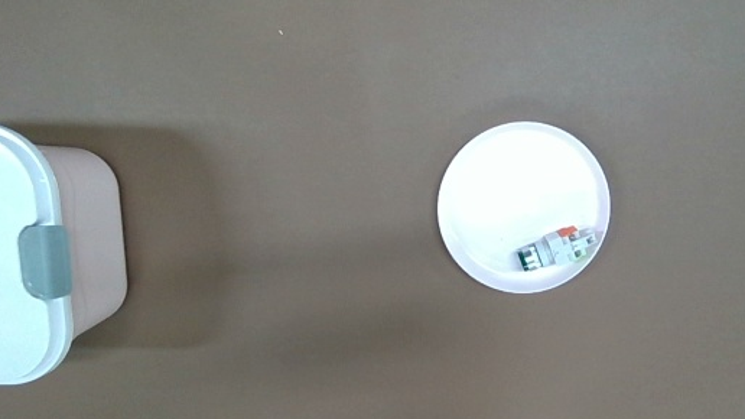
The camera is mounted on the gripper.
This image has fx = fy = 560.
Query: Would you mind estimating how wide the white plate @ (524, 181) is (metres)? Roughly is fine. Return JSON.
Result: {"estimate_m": 0.19}
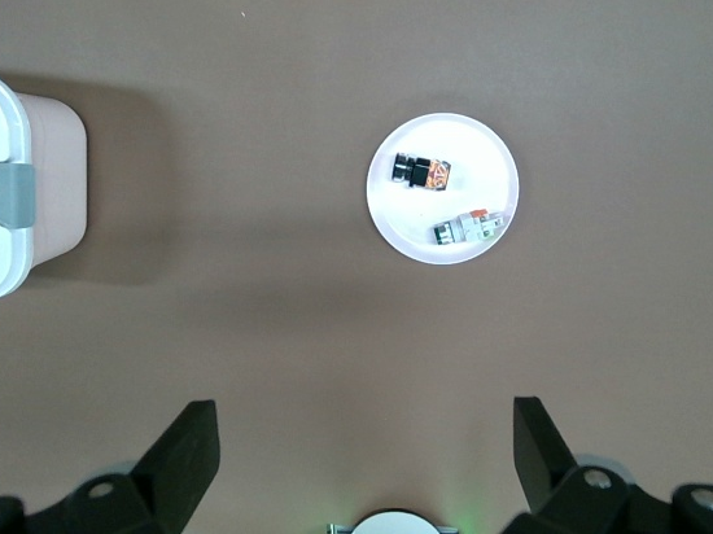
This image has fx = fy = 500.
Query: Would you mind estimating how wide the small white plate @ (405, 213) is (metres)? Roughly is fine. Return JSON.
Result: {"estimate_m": 0.18}
